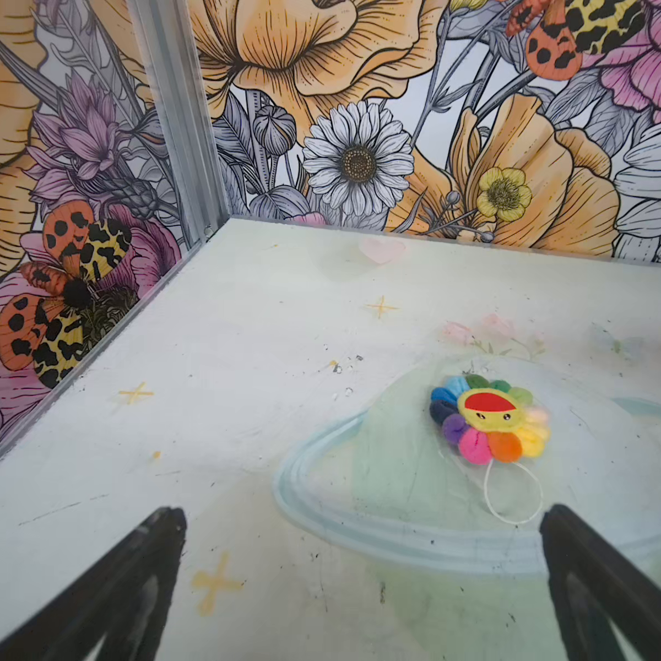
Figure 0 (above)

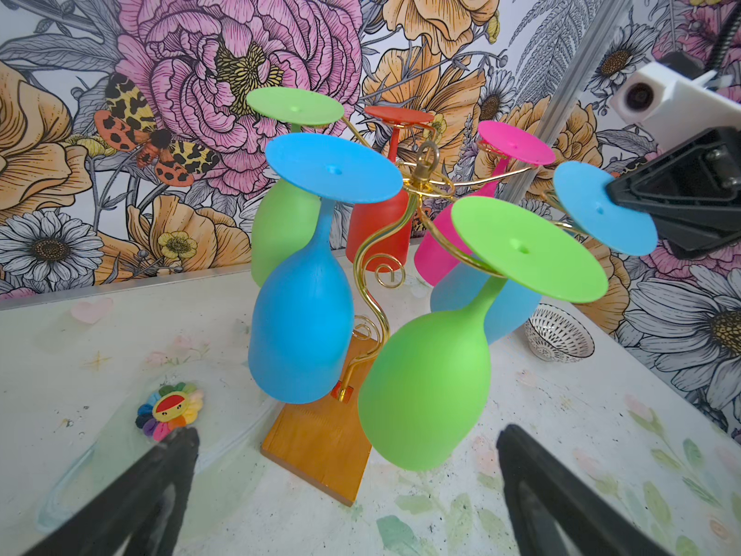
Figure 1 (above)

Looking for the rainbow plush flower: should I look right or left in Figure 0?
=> right
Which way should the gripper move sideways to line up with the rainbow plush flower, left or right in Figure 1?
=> left
